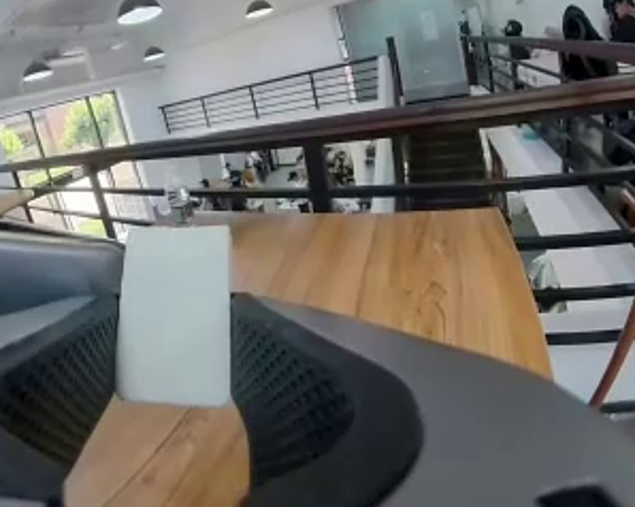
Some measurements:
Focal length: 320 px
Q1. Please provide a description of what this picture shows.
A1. The picture shows a pale, rectangular object between the dark, ribbed fingers of a gripper above a wooden surface, with metal railings, a staircase and a bright, multi-level indoor space in the background.

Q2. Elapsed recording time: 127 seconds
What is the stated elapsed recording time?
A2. 127 seconds

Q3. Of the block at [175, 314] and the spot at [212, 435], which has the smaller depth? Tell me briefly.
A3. The block at [175, 314] is closest.

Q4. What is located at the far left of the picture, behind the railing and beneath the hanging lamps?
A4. It is a large window with dark frames, through which greenery is visible.

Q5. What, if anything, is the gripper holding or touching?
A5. The gripper appears to be holding a pale, flat-faced rectangular object between its fingers.

